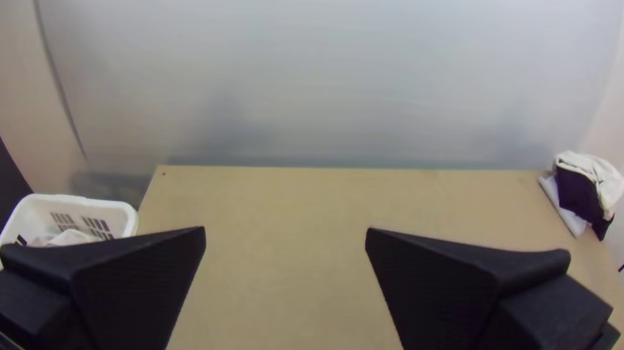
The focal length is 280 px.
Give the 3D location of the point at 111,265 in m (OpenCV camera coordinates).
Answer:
(-0.045, 0.021, 0.048)

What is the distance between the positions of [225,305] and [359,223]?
26.0 centimetres

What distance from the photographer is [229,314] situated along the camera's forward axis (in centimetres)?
33.1

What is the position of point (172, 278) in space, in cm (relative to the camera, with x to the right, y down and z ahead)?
(-4.3, 3.3, 7.4)

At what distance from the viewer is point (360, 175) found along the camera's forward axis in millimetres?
560

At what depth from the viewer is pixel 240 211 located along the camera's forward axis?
1.533 feet

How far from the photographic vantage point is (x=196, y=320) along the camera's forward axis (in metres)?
0.316

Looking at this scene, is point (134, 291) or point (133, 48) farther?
point (133, 48)

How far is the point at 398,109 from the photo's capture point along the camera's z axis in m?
0.620

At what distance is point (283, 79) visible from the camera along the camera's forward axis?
559 millimetres

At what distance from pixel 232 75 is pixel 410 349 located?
0.580 metres

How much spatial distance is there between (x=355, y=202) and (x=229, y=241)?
0.774ft

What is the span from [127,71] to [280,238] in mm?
516

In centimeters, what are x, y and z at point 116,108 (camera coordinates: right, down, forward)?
(-50.3, -17.1, 56.7)

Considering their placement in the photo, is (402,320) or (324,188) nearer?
(402,320)

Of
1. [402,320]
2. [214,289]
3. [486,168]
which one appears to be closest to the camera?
[402,320]

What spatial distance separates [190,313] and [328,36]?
54.6cm

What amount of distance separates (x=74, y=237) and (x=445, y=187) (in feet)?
2.709

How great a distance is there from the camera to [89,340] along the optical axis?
0.036 m

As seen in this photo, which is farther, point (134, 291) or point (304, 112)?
point (304, 112)

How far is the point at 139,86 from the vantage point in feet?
1.754

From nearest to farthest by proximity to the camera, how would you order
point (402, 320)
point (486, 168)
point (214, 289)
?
1. point (402, 320)
2. point (214, 289)
3. point (486, 168)

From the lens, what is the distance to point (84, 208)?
42.0 cm
